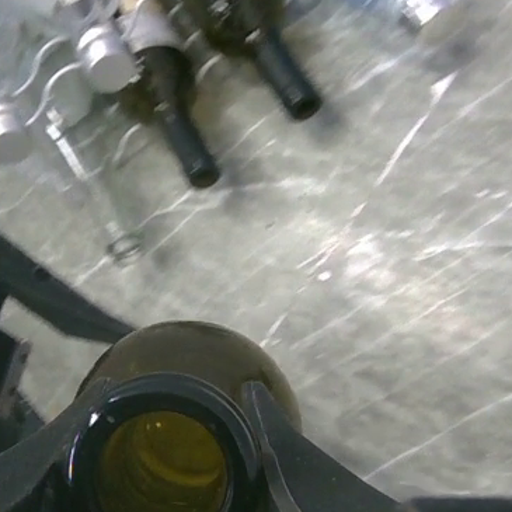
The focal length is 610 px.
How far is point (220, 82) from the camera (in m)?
0.548
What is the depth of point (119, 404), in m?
0.095
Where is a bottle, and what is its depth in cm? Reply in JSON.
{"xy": [156, 98], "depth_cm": 50.1}
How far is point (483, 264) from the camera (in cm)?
40.6
